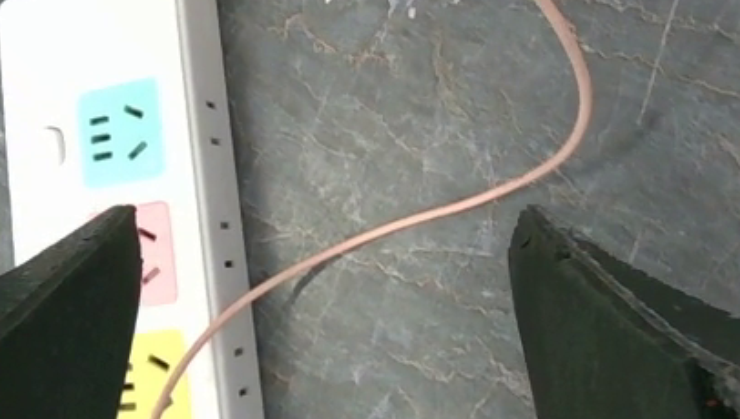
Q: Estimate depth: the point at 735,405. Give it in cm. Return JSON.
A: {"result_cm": 7.0}
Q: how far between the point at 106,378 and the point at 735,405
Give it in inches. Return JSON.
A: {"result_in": 3.7}
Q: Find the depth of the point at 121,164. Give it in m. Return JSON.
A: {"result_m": 0.262}
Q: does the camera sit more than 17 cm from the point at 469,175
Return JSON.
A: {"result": true}
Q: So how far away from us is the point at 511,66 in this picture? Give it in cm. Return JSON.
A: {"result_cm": 25.6}
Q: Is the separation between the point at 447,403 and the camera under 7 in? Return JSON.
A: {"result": false}
